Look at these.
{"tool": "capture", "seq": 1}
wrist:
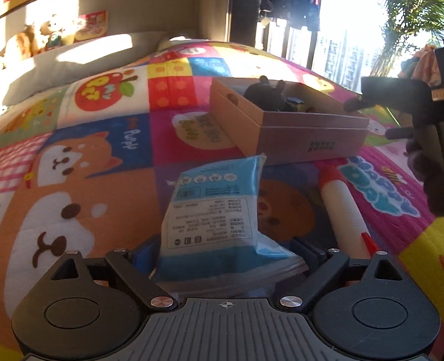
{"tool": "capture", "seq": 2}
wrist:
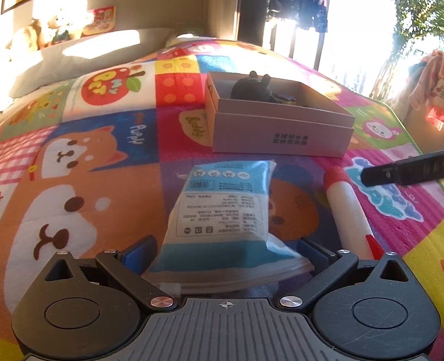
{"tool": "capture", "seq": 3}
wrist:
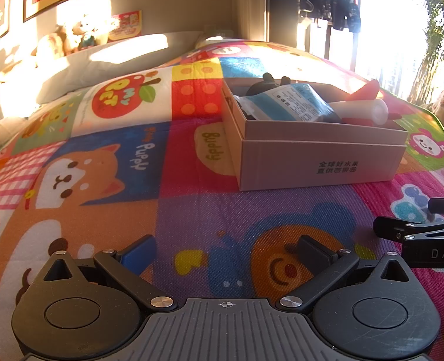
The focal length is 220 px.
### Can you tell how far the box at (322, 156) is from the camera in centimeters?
18.5 cm

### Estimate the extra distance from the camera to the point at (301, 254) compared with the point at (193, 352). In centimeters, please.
8.9 cm

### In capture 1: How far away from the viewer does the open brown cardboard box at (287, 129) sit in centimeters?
23.6 cm

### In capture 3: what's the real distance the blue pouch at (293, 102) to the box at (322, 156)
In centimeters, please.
6.6 cm

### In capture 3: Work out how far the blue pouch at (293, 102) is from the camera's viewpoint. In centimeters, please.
20.9 cm

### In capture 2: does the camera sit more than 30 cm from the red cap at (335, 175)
nope

